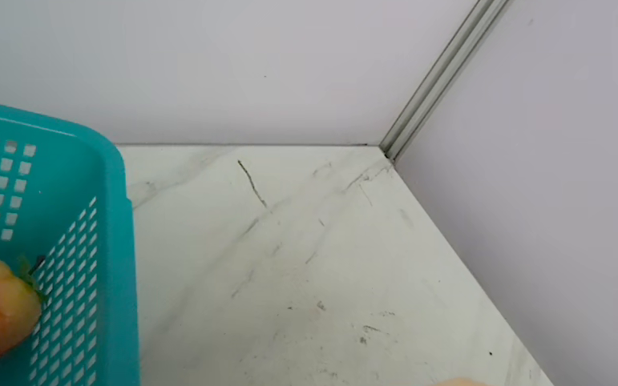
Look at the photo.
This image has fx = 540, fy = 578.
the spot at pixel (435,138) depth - 33.9 inches.
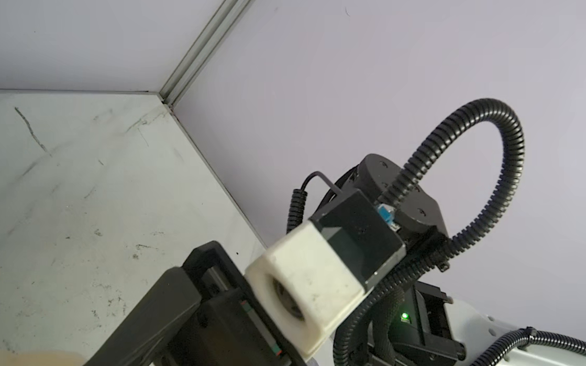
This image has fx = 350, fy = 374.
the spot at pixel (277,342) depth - 6.7 inches.
